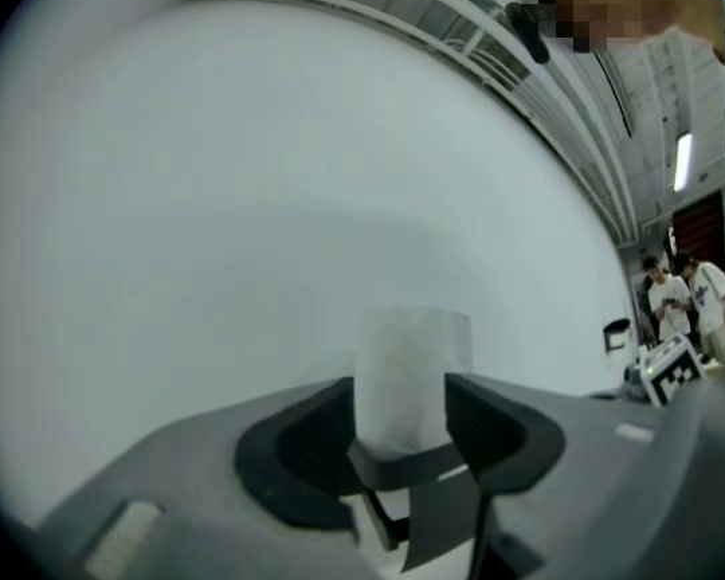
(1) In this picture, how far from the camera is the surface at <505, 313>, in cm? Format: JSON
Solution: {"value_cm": 33.6}
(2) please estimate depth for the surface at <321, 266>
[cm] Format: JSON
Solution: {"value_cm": 23.7}
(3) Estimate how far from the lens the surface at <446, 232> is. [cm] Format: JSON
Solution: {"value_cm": 32.4}
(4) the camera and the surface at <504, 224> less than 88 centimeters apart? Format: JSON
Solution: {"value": true}
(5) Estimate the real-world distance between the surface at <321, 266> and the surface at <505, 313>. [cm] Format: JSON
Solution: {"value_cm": 34.8}
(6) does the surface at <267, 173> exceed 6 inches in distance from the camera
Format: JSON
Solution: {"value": true}
